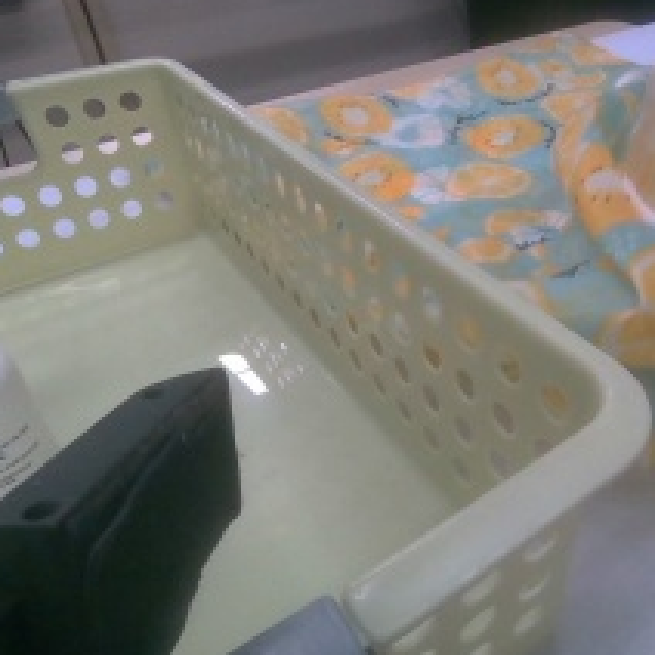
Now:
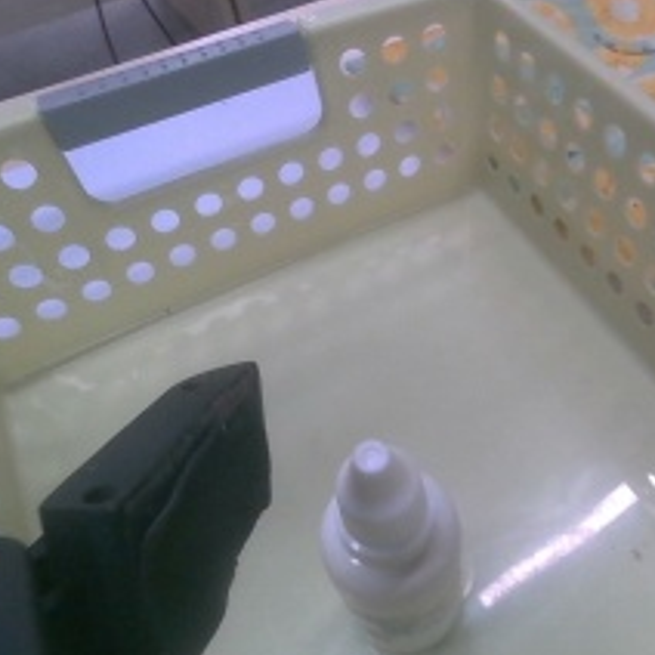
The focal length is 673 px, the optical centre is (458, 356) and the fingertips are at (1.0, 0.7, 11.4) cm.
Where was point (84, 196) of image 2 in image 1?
out of view
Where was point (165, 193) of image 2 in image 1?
out of view
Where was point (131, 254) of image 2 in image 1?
out of view
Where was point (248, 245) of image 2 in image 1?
out of view
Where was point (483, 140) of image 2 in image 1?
[197, 192]
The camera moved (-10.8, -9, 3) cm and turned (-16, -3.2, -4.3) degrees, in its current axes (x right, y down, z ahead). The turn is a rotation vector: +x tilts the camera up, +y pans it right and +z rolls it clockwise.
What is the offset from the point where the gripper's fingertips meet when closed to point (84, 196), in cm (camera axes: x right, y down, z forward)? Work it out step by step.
Match in image 1: out of view, so can't triangulate
Estimated depth ≈ 20.1 cm
Right of the camera = (x - centre x) × depth / focal length = (84 - 458) × 20.1 / 673 = -11.2 cm
Down from the camera = (y - centre y) × depth / focal length = (196 - 356) × 20.1 / 673 = -4.8 cm
From the fingertips = (right, down, depth) - fingertips = (-11.2, -4.8, 20.1) - (1.0, 0.7, 11.4) = (-12.2, -5.5, 8.7) cm
Would the fingertips close on that exact spot? no
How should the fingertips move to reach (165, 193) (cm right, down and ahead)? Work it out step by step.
Match in image 1: out of view, so can't triangulate
Estimated depth ≈ 21.3 cm
Right of the camera = (x - centre x) × depth / focal length = (165 - 458) × 21.3 / 673 = -9.3 cm
Down from the camera = (y - centre y) × depth / focal length = (193 - 356) × 21.3 / 673 = -5.2 cm
From the fingertips = (right, down, depth) - fingertips = (-9.3, -5.2, 21.3) - (1.0, 0.7, 11.4) = (-10.3, -5.9, 9.9) cm
Would the fingertips close on that exact spot? no
